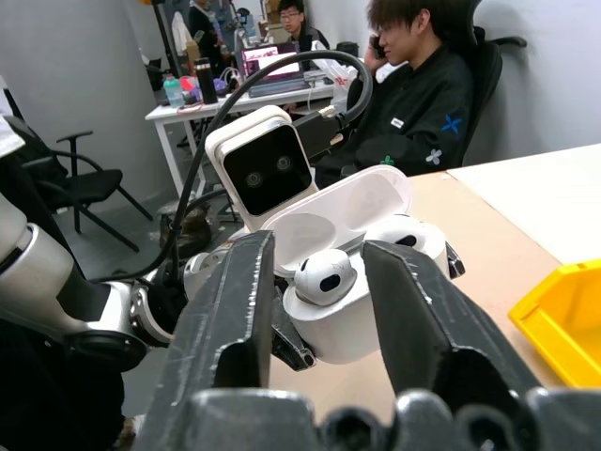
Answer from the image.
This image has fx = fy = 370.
Set the gripper width for the seated white earbud: how wide is it? A rough figure will do.
=> 2 cm
